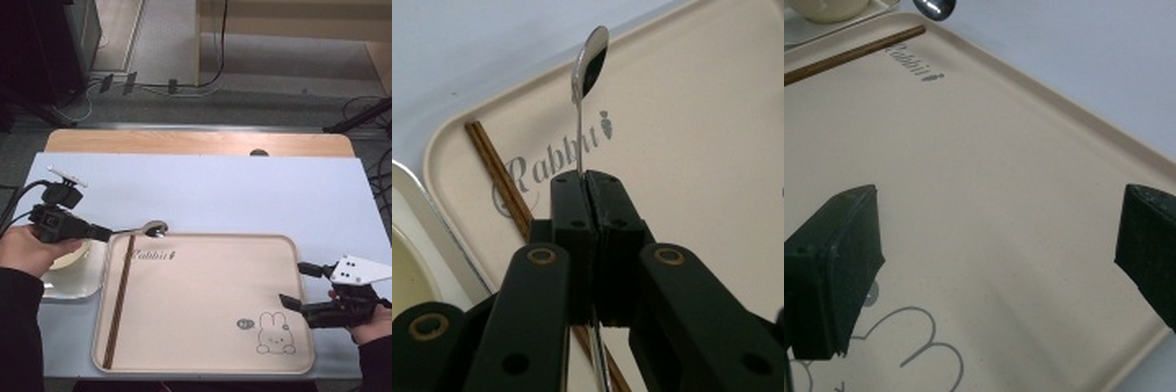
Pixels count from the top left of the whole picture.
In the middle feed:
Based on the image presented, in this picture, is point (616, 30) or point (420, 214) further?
point (616, 30)

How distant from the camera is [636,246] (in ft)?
0.280

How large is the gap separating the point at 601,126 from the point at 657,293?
187 mm

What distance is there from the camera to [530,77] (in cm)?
21.2

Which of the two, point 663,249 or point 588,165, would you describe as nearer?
point 663,249

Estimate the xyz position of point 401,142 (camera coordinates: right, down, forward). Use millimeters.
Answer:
(-102, -29, 182)

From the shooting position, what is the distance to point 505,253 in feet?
0.648

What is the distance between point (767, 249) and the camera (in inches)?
12.04

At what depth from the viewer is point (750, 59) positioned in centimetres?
33.3

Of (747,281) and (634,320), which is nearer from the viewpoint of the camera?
(634,320)

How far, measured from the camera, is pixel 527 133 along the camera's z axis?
0.706 feet

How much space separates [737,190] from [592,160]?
0.440ft

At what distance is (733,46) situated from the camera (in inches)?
12.79

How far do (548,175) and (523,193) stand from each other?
0.020 meters

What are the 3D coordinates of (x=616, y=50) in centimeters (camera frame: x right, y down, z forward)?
(2.0, -10.5, 25.7)

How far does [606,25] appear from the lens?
0.863ft

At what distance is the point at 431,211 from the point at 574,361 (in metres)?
0.119

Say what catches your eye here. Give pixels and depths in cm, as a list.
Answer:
- metal spoon (588, 62): 18.5 cm
